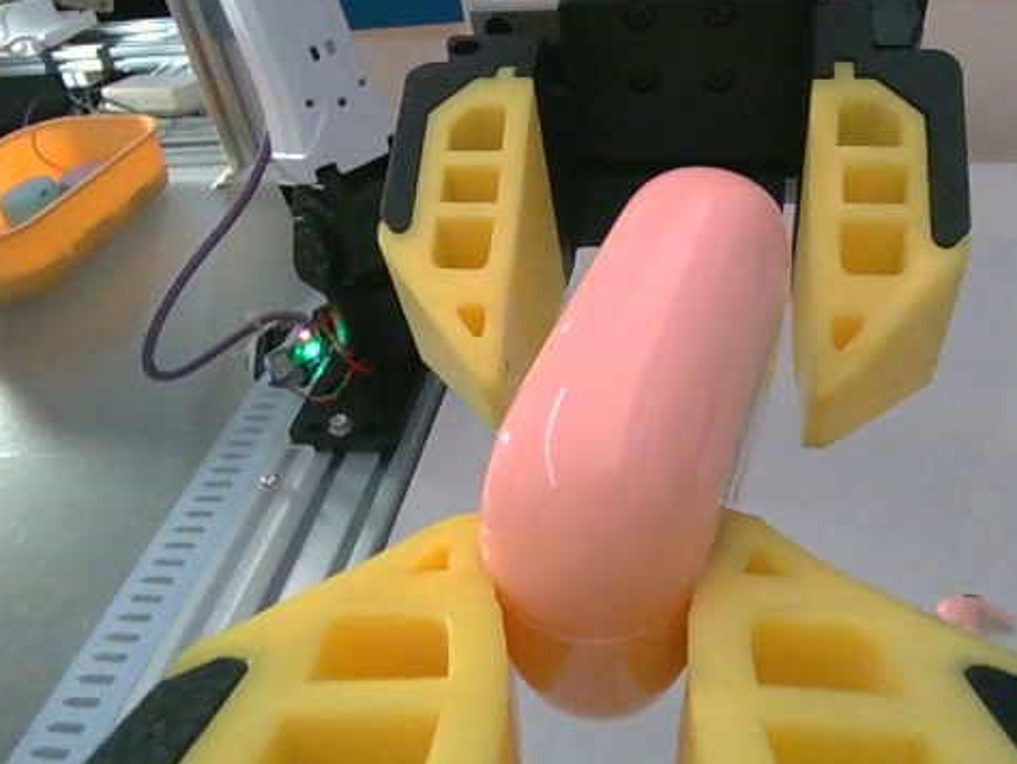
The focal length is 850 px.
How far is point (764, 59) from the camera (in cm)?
17.2
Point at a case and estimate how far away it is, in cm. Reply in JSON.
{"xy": [636, 419], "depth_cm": 7.2}
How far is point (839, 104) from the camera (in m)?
0.146
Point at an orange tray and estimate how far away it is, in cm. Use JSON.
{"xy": [52, 247], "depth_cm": 68.3}
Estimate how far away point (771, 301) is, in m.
0.090
